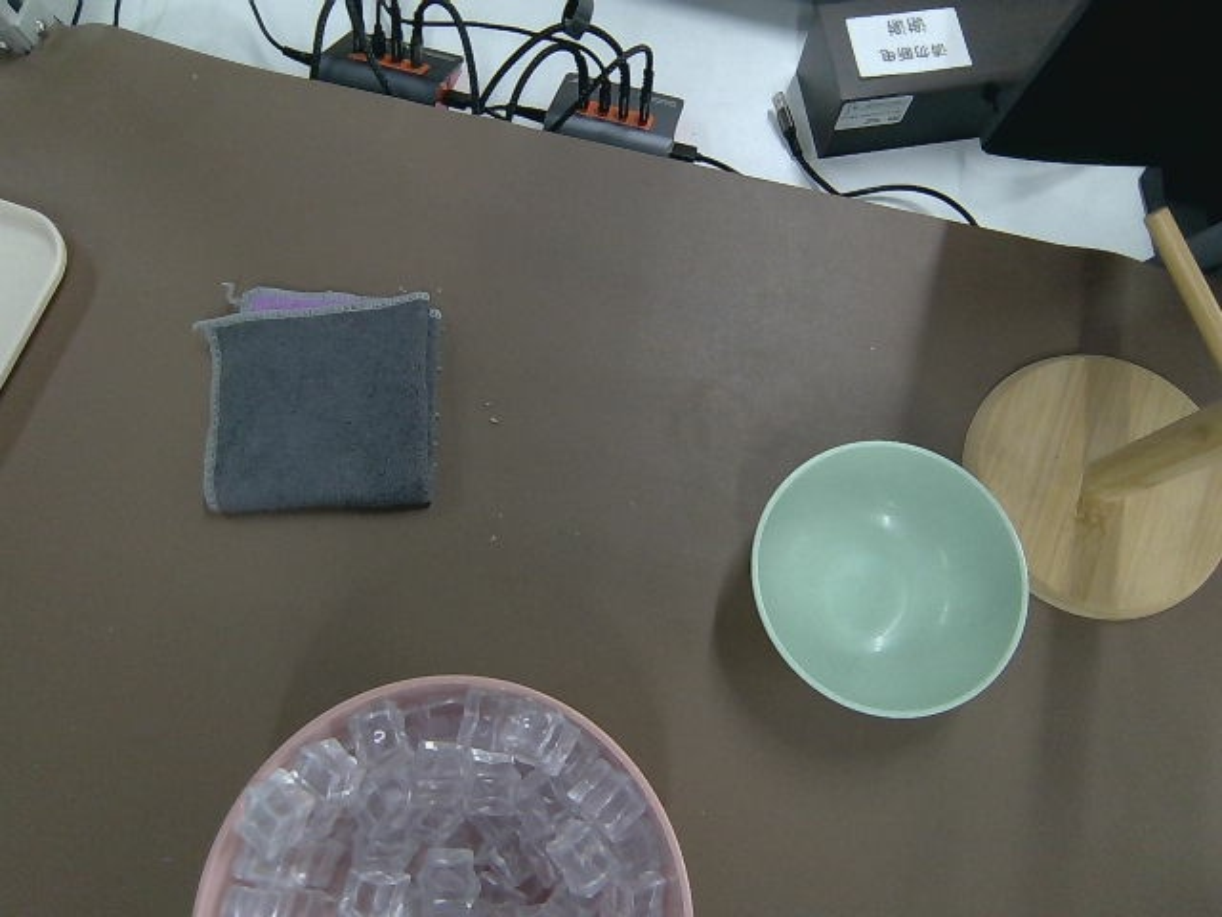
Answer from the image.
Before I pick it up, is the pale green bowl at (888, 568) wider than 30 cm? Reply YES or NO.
NO
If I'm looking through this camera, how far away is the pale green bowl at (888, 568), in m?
0.476 m
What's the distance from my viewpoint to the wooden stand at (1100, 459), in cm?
47.9 cm
